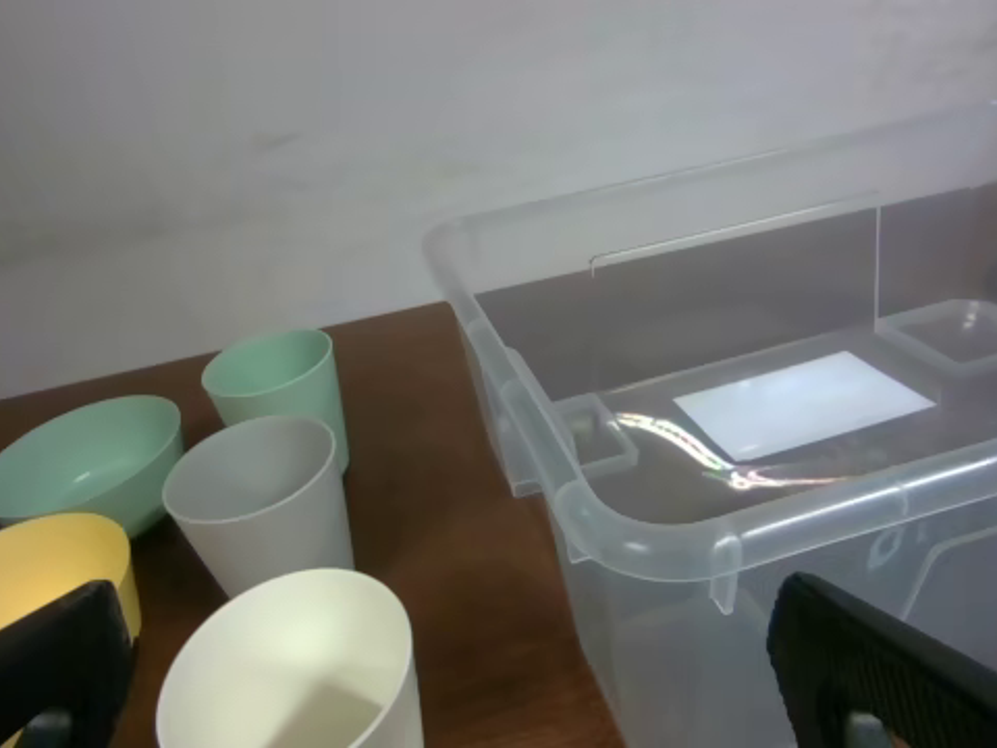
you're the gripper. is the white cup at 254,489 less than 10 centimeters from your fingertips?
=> no
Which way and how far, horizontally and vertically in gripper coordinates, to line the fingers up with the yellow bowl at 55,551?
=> left: 20.5 centimeters, down: 15.8 centimeters
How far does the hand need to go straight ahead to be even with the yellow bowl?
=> 19.5 centimeters
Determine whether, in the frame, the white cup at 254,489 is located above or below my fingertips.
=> above
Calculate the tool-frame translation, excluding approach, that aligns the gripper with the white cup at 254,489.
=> left: 10.0 centimeters, down: 12.4 centimeters
